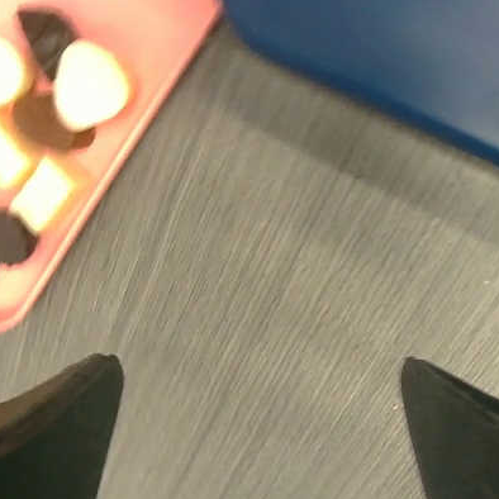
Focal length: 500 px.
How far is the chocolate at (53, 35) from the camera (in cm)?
21.1
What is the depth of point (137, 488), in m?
0.300
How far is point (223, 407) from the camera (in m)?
0.269
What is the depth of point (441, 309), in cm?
22.7
